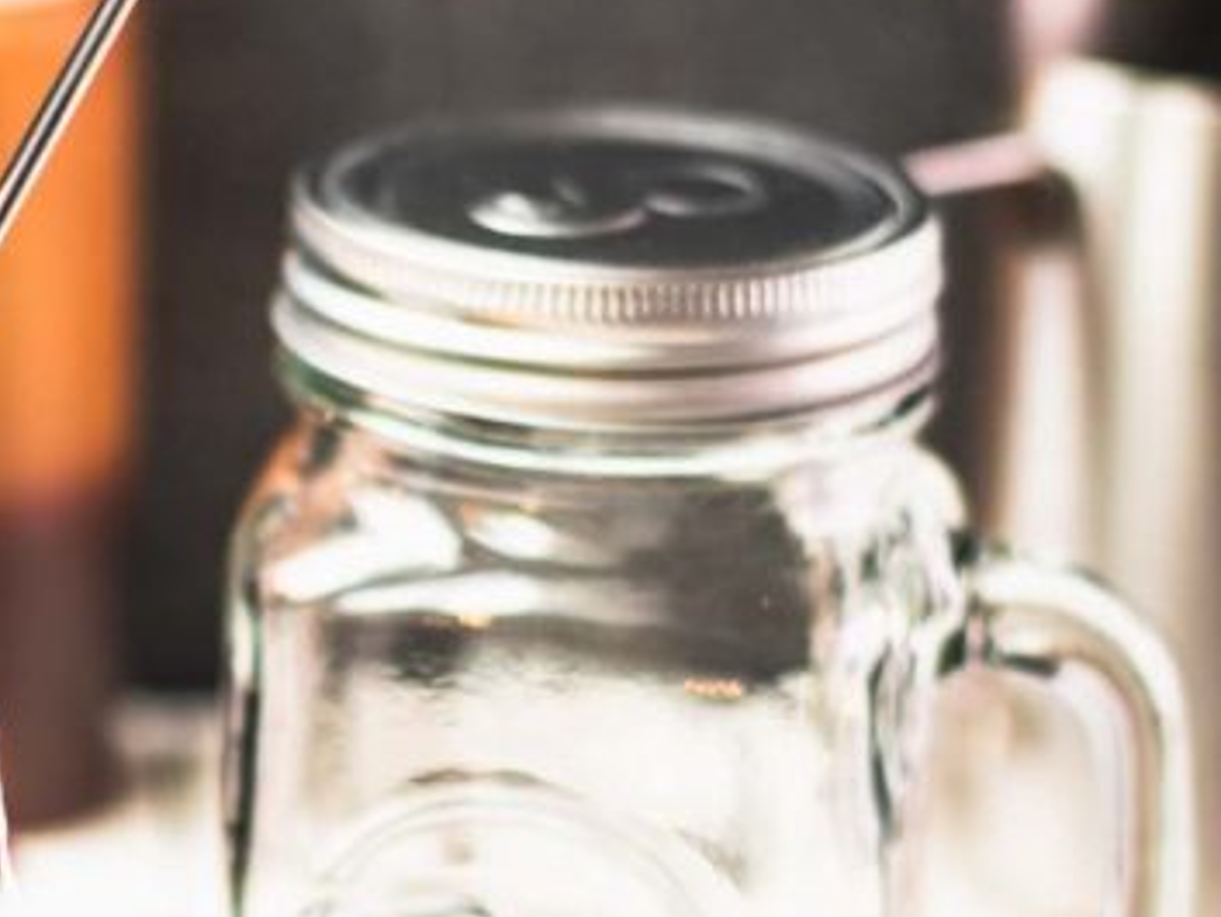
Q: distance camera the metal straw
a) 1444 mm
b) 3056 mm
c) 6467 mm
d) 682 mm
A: d)
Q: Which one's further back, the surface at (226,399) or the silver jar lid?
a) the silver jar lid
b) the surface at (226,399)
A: b)
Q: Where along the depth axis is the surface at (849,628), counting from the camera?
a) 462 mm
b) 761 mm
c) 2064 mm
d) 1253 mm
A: b)
